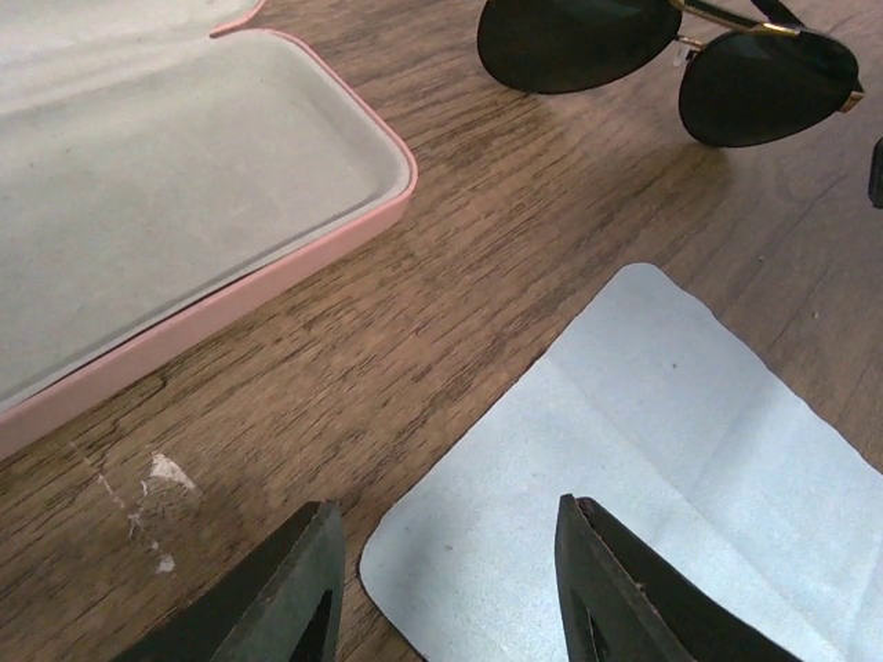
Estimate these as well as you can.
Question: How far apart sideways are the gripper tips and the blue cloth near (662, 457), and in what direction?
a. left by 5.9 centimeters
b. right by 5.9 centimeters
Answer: b. right by 5.9 centimeters

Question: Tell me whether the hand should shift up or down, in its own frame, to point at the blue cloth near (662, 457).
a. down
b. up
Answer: a. down

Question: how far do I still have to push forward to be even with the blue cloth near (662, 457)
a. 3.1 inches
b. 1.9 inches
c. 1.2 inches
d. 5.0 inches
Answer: b. 1.9 inches

